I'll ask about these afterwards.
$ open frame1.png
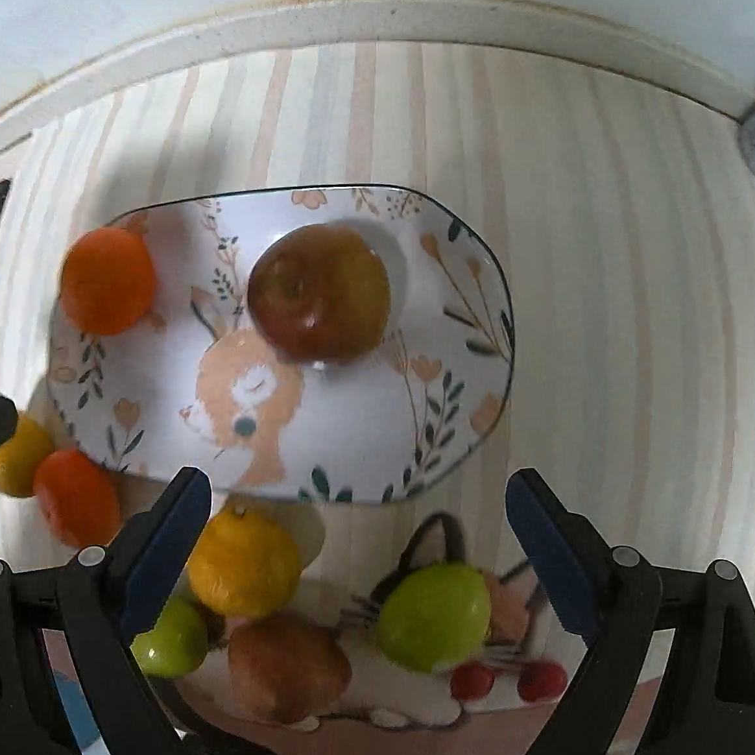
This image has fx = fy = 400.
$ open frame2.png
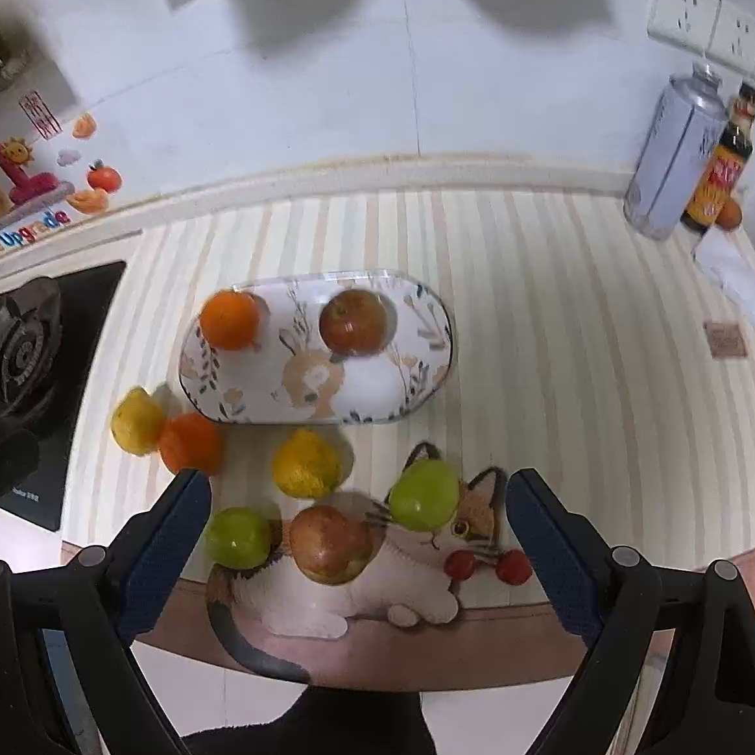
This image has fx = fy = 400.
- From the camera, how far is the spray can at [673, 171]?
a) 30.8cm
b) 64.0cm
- a
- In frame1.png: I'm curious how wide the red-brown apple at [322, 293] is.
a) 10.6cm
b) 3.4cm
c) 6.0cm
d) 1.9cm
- c
